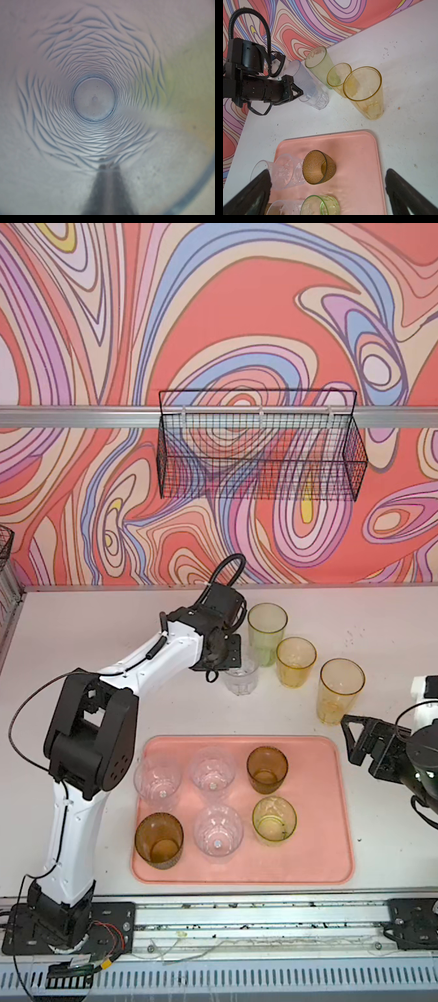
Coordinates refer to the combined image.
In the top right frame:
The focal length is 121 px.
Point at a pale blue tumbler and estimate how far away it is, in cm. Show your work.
Location: (301, 77)
Endpoints: (287, 65), (322, 108)
Span in pixels = √((322 − 287)² + (108 − 65)²) = 55 px
Real span ≈ 19.7 cm
Depth = focal length × real span ÷ span in pixels = 121 × 19.7 ÷ 55 = 43.3 cm
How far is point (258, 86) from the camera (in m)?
0.30
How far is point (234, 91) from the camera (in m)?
0.26
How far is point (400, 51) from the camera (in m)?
0.41
